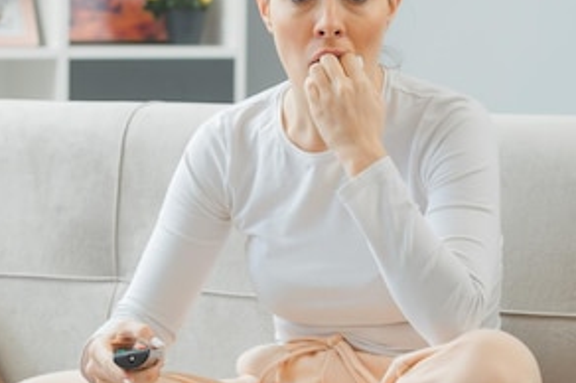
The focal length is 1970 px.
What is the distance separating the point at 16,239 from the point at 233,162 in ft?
1.87

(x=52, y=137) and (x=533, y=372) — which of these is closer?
(x=533, y=372)

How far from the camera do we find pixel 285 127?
8.00ft

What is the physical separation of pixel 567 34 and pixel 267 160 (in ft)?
6.64

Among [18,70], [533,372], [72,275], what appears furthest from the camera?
[18,70]

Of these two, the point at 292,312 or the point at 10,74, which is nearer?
the point at 292,312

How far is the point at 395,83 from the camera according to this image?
242 cm

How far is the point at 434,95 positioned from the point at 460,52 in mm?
2091

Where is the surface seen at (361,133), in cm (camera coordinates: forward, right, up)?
(224, 8, 7)

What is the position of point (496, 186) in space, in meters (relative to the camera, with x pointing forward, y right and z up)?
(2.33, 0.25, 0.01)

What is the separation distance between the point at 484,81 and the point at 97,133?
1.72m

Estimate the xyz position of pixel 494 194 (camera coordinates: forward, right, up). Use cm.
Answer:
(232, 24, 0)

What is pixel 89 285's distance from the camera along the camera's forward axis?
286 centimetres

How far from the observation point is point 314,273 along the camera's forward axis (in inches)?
94.2

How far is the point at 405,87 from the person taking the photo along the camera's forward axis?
7.92 ft

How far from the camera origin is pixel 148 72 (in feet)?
15.2

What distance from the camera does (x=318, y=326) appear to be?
2.43 meters

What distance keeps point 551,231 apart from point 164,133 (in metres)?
0.60

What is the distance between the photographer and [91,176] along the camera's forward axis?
287 centimetres

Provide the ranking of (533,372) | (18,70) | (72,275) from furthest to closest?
1. (18,70)
2. (72,275)
3. (533,372)

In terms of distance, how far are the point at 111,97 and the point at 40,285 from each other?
1.77 metres

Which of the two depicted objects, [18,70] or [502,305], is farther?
[18,70]

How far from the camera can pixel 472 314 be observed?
223 centimetres
